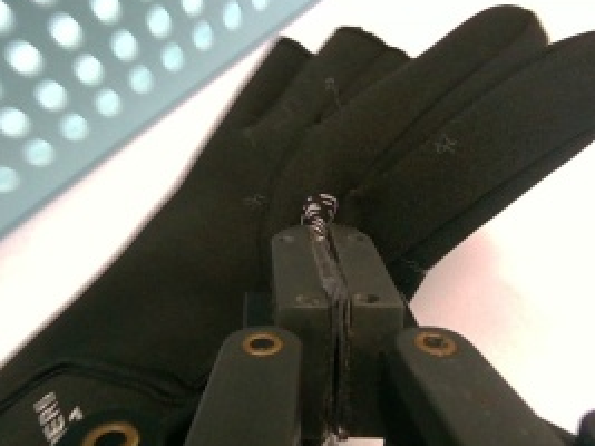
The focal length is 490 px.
farther one between the point at (553, 215) and the glove @ (339, 181):
The point at (553, 215)
